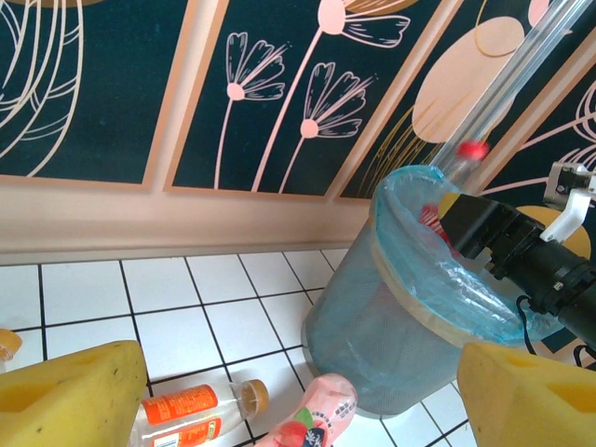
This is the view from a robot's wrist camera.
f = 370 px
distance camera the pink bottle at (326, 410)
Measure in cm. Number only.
44.3
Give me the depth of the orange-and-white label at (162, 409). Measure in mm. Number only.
363
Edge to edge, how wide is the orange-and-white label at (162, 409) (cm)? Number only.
2.4
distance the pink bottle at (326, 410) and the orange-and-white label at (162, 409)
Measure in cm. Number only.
19.2
